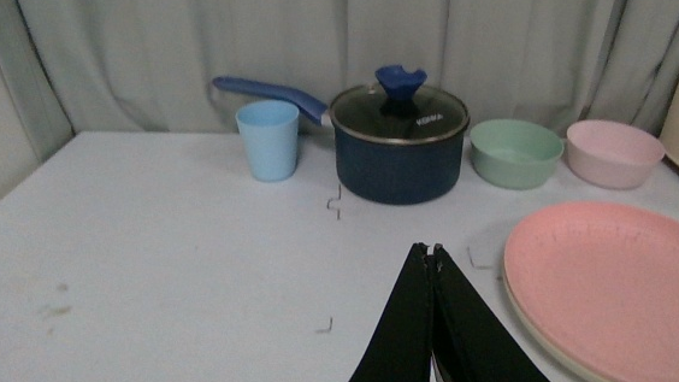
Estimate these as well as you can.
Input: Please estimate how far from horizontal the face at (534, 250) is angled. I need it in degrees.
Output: 29°
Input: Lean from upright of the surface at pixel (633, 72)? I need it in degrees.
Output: 6°
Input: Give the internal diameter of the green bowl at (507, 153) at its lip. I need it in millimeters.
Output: 109 mm
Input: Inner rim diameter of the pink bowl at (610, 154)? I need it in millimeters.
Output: 109 mm
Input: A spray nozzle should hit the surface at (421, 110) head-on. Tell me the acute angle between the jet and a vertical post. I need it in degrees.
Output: 6°
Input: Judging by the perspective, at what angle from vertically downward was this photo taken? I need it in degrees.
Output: 56°
